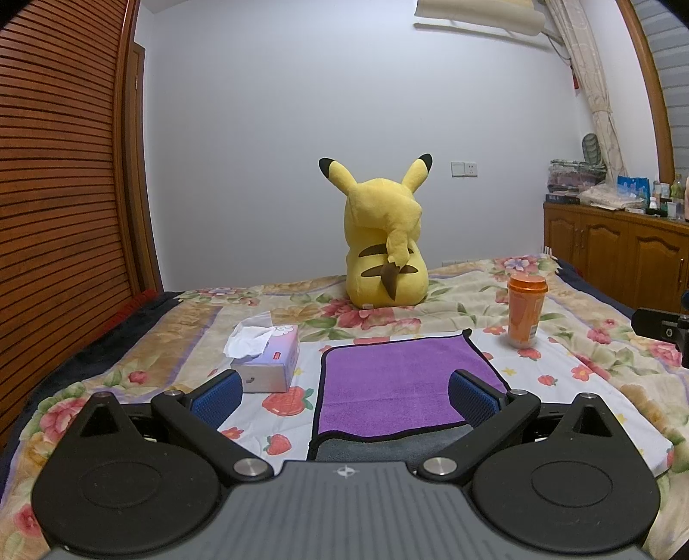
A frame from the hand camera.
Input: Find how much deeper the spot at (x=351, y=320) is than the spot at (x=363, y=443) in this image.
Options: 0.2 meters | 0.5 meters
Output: 0.5 meters
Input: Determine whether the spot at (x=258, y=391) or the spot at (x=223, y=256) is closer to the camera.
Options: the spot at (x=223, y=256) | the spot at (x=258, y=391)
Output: the spot at (x=258, y=391)
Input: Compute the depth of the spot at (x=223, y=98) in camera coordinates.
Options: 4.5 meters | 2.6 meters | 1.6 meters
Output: 1.6 meters
